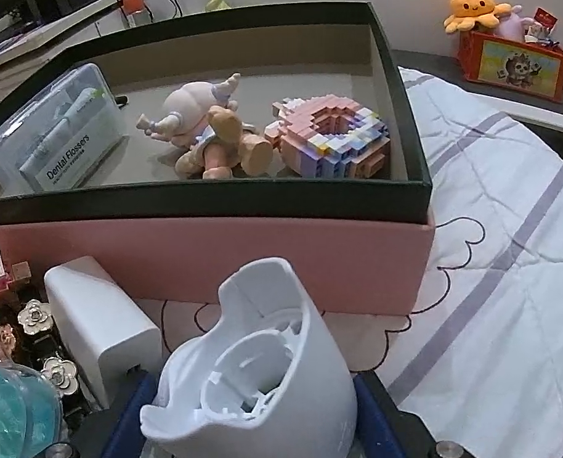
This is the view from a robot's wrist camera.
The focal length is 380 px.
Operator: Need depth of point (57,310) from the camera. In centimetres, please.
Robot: around 11.8 cm
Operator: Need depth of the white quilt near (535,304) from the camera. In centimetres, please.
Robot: around 12.8 cm
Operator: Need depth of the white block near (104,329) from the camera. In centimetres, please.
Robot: around 10.5 cm
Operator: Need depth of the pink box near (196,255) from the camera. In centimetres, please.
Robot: around 12.7 cm
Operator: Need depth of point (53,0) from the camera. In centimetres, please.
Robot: around 88.7 cm
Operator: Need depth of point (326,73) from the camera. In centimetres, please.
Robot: around 28.3 cm
